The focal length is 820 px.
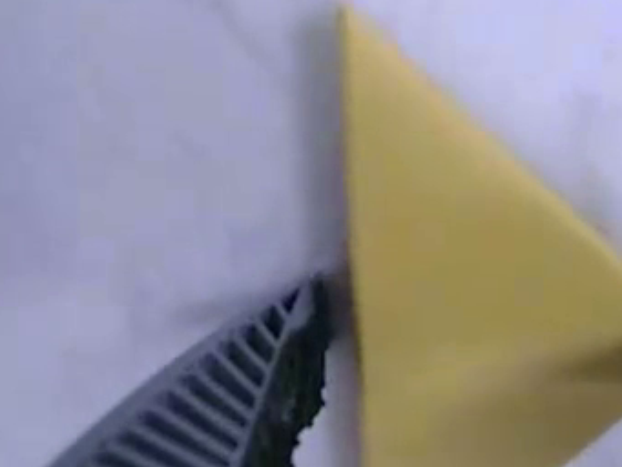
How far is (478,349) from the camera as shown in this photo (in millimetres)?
118

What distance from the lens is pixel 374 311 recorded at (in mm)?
117

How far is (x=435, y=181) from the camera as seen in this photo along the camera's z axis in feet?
0.35

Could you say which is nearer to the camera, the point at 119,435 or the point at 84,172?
the point at 119,435

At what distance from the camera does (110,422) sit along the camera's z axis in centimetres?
9.8

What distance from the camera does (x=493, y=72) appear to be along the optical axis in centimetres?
10.5

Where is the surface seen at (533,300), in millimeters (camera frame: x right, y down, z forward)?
(31, 9, 114)

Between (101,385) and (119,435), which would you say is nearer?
(119,435)

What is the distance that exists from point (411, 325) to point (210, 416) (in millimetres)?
33

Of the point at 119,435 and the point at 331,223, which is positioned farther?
the point at 331,223

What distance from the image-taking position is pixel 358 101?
0.10m

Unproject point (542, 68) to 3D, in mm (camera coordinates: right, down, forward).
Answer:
(30, -21, 105)

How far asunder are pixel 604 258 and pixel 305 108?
0.05m

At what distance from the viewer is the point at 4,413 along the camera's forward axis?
14.0 cm

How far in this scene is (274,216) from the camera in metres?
0.12

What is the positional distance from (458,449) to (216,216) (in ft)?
0.17

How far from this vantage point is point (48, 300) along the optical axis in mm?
129

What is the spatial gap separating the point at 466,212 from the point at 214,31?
0.04m

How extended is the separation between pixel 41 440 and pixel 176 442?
2.18 inches

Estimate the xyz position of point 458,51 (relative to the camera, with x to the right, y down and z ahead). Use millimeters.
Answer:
(19, -24, 104)

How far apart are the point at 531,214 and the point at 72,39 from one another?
0.07 m
